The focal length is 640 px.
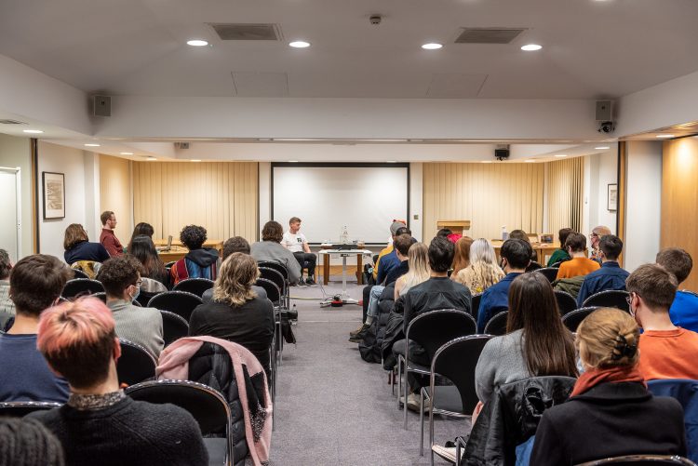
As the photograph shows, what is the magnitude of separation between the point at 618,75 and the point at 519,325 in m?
5.76

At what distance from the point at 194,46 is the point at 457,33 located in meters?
2.75

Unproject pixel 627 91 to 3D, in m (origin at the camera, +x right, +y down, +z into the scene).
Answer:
(3.48, -1.76, 7.97)

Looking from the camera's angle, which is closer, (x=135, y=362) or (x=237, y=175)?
(x=135, y=362)

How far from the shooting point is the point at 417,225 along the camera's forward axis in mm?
13625

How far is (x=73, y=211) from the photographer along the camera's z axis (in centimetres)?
1001

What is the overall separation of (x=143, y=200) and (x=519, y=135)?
836cm

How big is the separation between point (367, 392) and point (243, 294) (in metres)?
1.97

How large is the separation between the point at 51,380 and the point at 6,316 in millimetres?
1681

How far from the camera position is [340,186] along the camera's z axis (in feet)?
44.5

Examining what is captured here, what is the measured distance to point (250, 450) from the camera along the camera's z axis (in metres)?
2.86

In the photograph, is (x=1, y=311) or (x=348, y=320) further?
(x=348, y=320)

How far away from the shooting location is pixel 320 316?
333 inches

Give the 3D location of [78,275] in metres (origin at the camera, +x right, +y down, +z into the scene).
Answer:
(-2.45, 0.39, 5.80)

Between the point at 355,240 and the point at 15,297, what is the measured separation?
1120 centimetres

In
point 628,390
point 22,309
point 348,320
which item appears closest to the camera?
point 628,390

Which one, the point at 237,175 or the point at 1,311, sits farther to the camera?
the point at 237,175

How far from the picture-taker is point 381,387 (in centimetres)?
527

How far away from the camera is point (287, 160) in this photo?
12664 millimetres

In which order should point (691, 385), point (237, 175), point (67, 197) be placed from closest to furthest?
point (691, 385) → point (67, 197) → point (237, 175)

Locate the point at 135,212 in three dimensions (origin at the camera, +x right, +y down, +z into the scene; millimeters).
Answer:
(-4530, -434, 13547)

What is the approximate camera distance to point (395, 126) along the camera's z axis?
8414 mm

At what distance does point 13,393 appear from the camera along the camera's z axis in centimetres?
225
